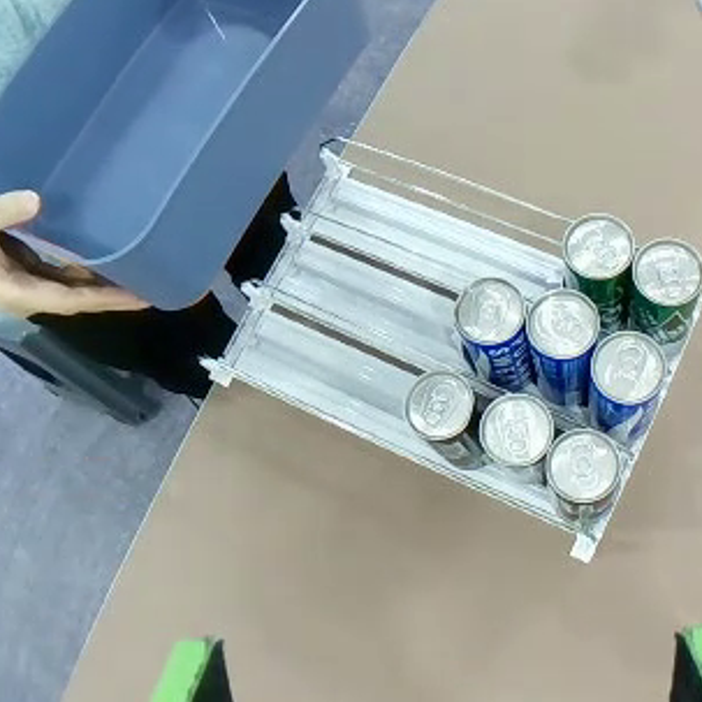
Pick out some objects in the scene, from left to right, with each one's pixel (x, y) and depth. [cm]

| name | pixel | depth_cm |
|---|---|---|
| clear can rack | [367, 281] | 75.4 |
| silver soda can | [441, 406] | 58.7 |
| blue soda can | [490, 318] | 58.2 |
| silver soda can | [517, 434] | 57.4 |
| blue soda can | [564, 325] | 57.2 |
| silver soda can | [582, 466] | 56.3 |
| blue soda can | [629, 367] | 55.7 |

